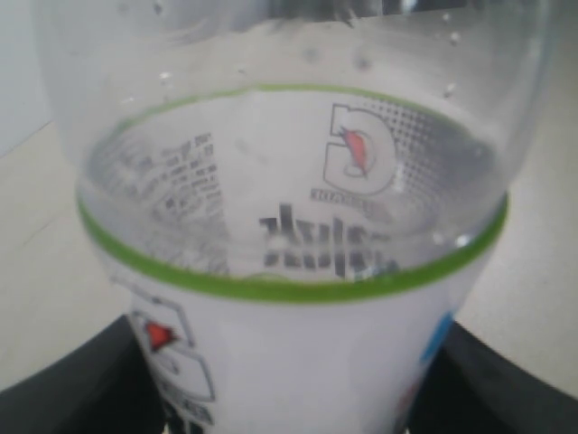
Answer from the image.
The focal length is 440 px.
Question: Work out which of the surface at (564, 163) and the surface at (490, 272) is closer to the camera.
Answer: the surface at (490, 272)

Question: I'm wondering how far the surface at (509, 390) is from the surface at (453, 334).
Answer: 0.020 m

Question: How far is the surface at (22, 366) to the surface at (490, 272)?
Answer: 0.223 m

Question: The surface at (453, 334) is how far from the camera?
Answer: 0.091 m

Question: How far away from the viewer does the surface at (22, 366) sit?
Answer: 0.207 m

